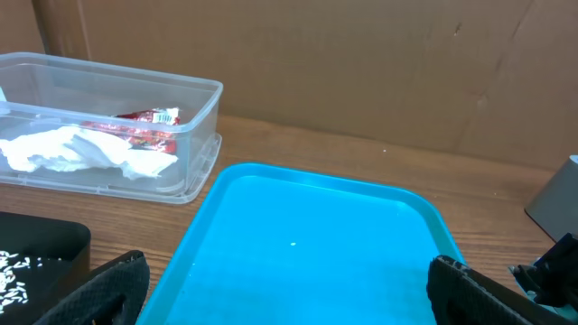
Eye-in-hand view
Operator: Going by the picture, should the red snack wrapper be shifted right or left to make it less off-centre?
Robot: right
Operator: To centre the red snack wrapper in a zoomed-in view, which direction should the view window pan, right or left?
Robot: left
